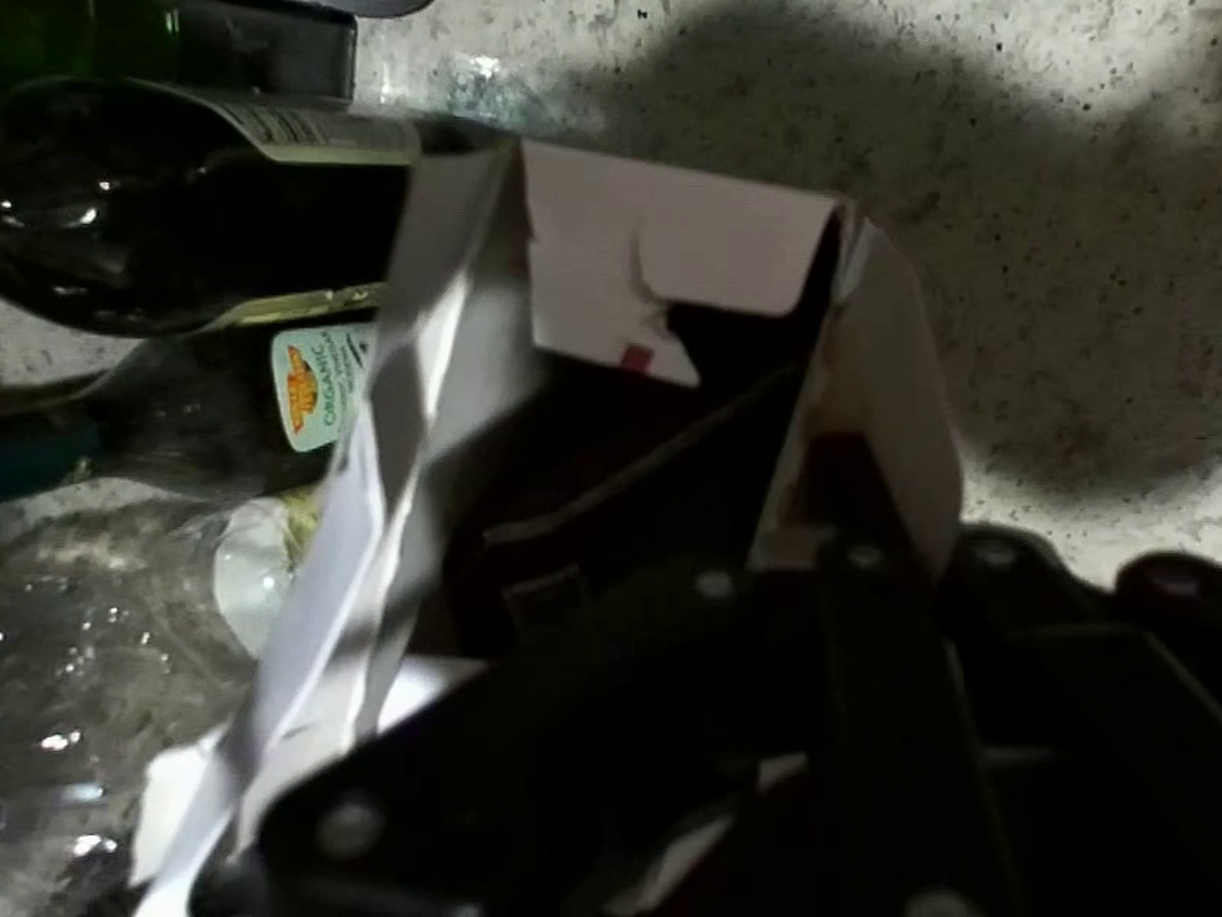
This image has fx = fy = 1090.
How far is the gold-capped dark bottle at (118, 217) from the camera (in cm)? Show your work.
Physical size ≈ 8.0 cm
Edges: (109, 333), (130, 83)
Apparent size = √((130 − 109)² + (333 − 83)²) = 251 px
Depth = focal length × physical size ÷ apparent size = 1090 × 8.0 ÷ 251 = 34.7 cm
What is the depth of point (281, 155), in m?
0.368
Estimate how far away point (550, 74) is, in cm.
46.8
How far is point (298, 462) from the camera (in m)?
0.422
